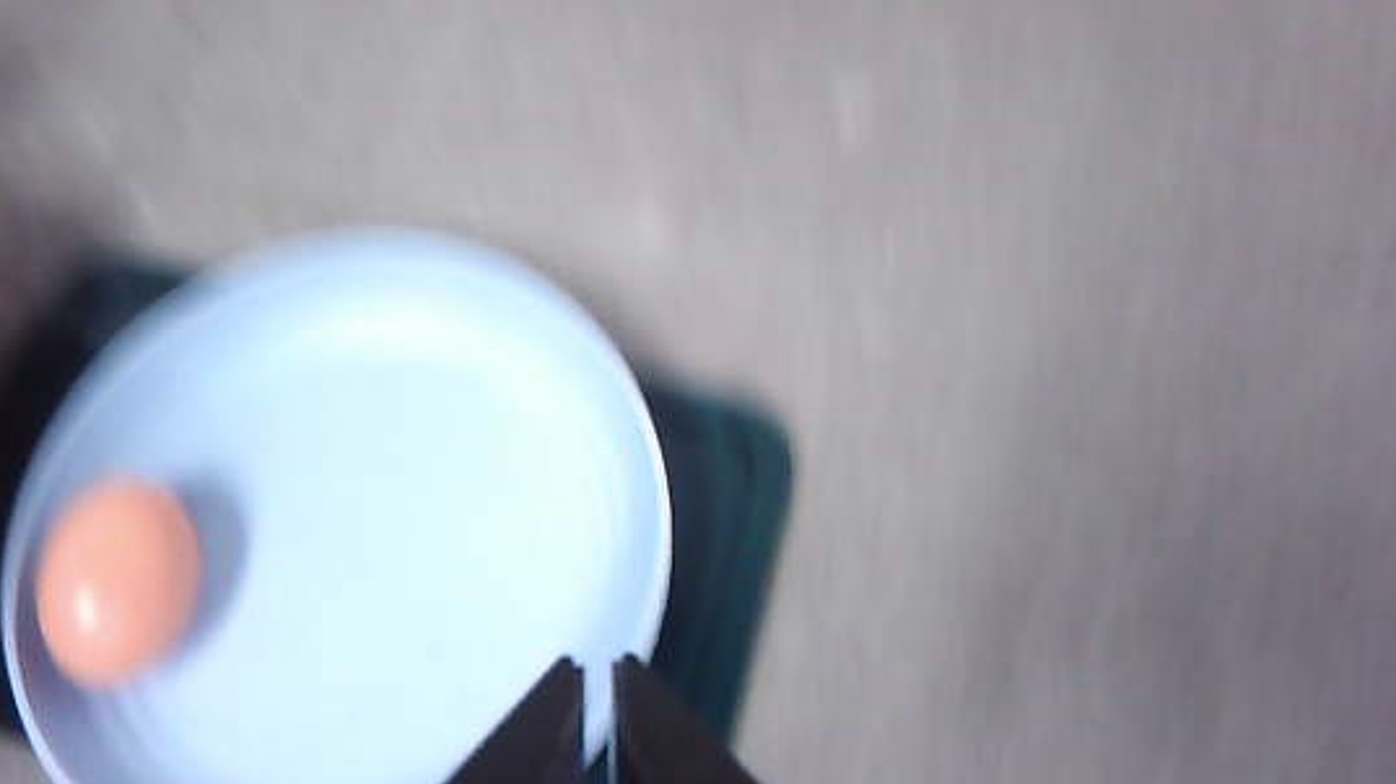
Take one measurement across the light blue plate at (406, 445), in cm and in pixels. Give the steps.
Actual size ≈ 19.6 cm
Opposite edges: (22, 707), (637, 394)
Apparent size = √((637 - 22)² + (707 - 394)²) = 690 px
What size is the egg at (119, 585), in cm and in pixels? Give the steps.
Actual size ≈ 5.8 cm
Opposite edges: (119, 478), (119, 681)
Apparent size = 681 - 478 = 203 px
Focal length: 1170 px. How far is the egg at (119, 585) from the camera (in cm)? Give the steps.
Depth = focal length × actual size / apparent size = 1170 × 5.8 / 203 = 33.4 cm
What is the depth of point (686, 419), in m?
0.383
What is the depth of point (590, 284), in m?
0.413
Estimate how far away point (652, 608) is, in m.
0.324
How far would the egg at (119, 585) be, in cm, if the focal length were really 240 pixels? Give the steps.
Depth = focal length × actual size / apparent size = 240 × 5.8 / 203 = 6.9 cm
